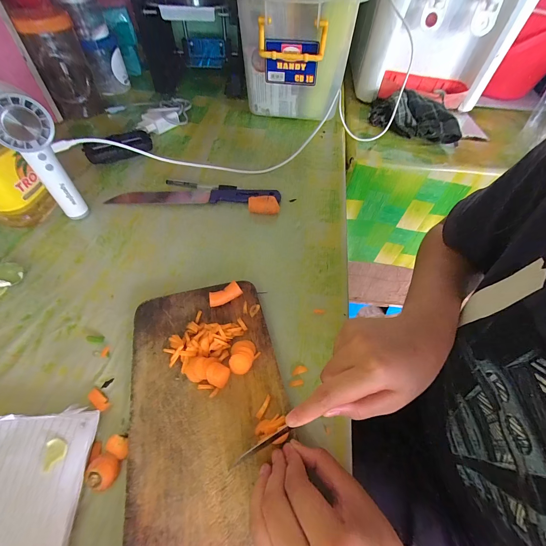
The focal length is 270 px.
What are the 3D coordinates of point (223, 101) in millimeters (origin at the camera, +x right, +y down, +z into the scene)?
(-117, -407, 650)

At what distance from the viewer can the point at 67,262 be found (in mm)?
355

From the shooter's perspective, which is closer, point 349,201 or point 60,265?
point 60,265

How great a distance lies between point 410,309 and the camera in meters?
0.262

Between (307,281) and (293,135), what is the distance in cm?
35.9

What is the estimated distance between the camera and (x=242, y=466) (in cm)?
22.3

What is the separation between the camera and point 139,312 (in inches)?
11.80

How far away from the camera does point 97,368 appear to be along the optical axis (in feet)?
0.907

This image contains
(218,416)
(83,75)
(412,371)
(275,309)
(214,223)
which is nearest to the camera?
(412,371)

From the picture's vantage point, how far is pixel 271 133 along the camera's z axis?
55.2 centimetres

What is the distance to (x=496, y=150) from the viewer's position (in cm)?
62.2

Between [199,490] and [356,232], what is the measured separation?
61.0 centimetres

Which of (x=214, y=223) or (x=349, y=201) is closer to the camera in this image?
(x=214, y=223)

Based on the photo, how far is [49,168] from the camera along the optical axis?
13.51 inches

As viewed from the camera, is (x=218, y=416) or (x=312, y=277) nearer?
(x=218, y=416)

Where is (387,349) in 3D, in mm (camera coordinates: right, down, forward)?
(85, 58, 205)

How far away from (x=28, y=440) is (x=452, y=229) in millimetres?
476

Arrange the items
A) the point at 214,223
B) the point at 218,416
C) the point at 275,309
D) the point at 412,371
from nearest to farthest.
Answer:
the point at 412,371 < the point at 218,416 < the point at 275,309 < the point at 214,223

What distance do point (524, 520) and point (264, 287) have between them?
0.938 ft

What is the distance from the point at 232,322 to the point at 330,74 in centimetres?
54.2

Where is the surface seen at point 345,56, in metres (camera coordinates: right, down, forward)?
(0.146, -0.435, 0.549)

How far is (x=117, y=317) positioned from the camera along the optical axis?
0.311 meters

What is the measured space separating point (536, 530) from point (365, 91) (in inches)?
32.43
